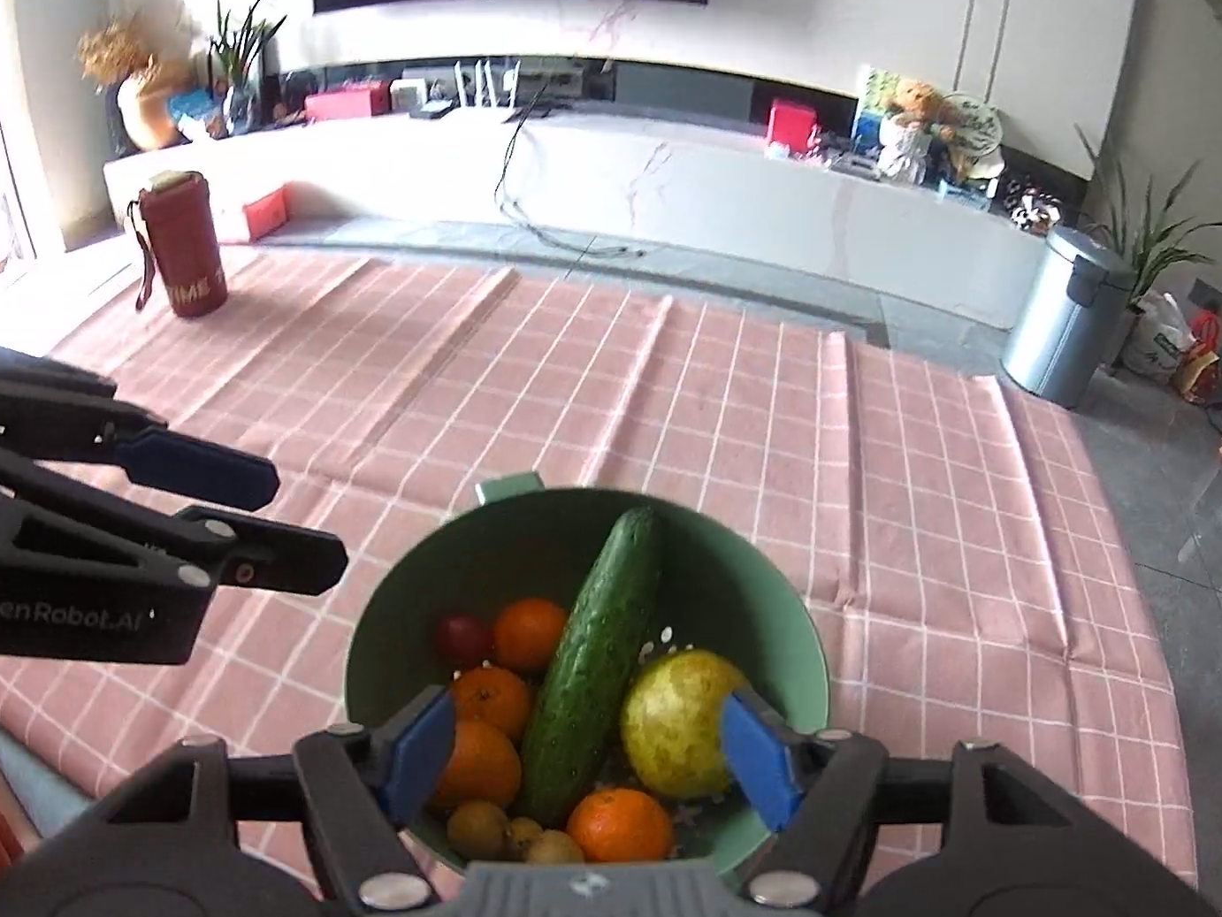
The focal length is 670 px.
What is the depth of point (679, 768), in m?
0.260
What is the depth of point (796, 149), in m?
1.476
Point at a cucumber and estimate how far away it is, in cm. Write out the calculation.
Location: (574, 719)
Opposite edges: (555, 652), (631, 679)
Apparent size = sqrt((631 - 555)^2 + (679 - 652)^2) = 81 px
Physical size ≈ 3.5 cm
Depth = focal length * physical size / apparent size = 670 * 3.5 / 81 = 29.0 cm
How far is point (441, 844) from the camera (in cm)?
22.0
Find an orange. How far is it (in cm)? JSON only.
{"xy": [613, 822], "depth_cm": 24.9}
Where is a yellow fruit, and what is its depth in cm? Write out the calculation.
Location: (672, 706)
Opposite edges: (667, 796), (693, 649)
Apparent size = sqrt((693 - 667)^2 + (796 - 649)^2) = 149 px
Physical size ≈ 6.5 cm
Depth = focal length * physical size / apparent size = 670 * 6.5 / 149 = 29.2 cm
